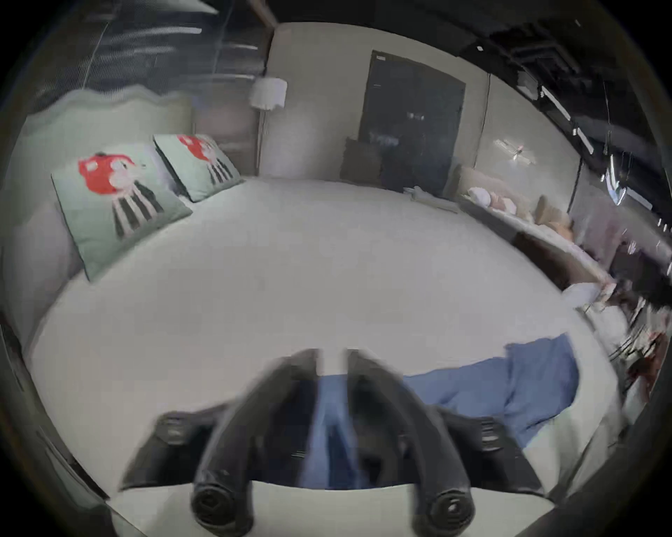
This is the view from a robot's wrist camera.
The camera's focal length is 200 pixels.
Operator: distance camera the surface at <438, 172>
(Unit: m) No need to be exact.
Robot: I'd estimate 2.5 m.
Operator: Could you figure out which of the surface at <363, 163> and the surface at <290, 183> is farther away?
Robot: The surface at <363, 163> sits farther back.
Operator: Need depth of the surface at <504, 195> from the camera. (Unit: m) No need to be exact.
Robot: The depth is 2.4 m.
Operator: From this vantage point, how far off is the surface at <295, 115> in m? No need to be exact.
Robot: It's about 2.1 m away.
